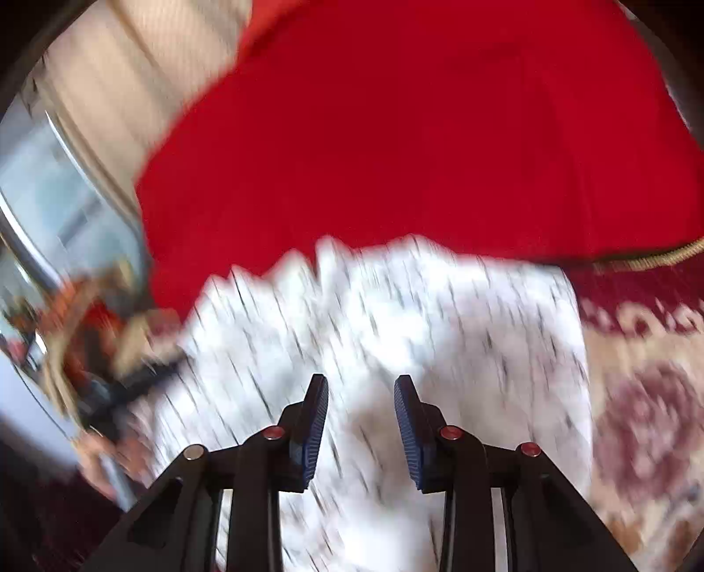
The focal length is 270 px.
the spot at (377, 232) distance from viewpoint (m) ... 0.34
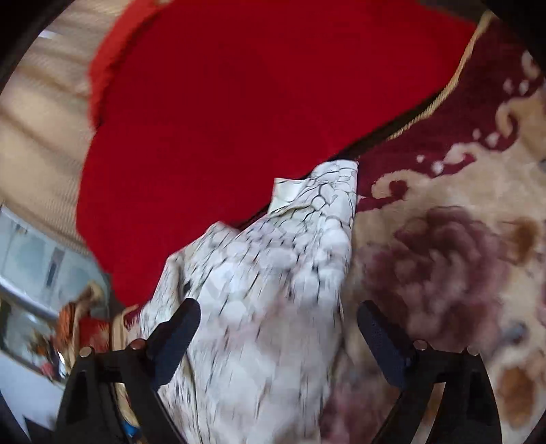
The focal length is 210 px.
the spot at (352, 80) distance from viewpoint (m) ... 0.17
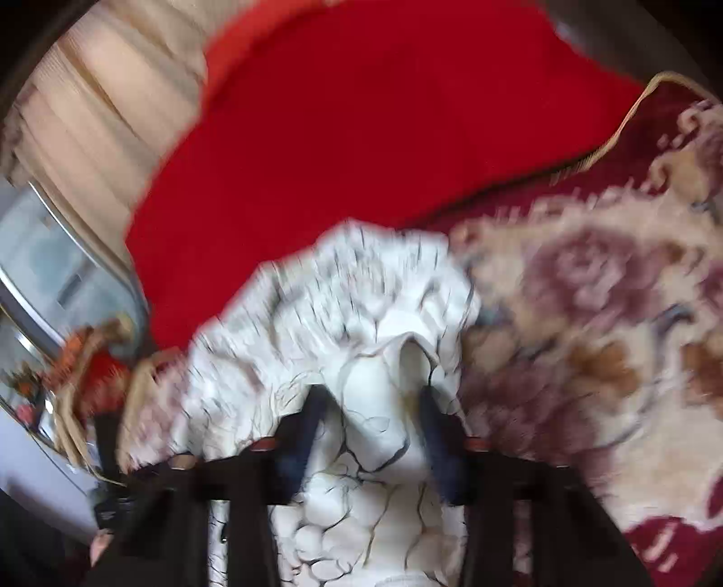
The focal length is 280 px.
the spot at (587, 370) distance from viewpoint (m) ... 0.12
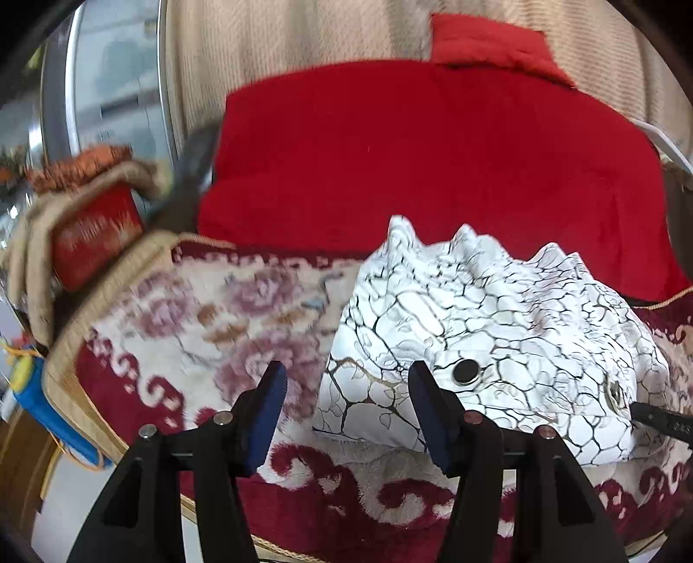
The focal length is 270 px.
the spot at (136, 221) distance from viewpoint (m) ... 0.52
